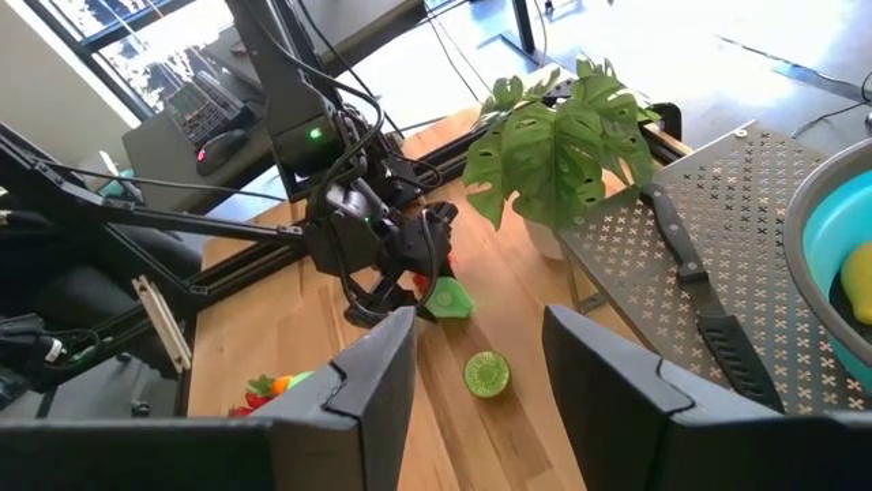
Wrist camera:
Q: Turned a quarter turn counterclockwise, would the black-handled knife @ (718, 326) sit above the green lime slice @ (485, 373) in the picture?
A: yes
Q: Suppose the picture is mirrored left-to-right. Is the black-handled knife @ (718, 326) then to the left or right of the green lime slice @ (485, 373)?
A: left
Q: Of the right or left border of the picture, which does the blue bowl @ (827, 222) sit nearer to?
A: right
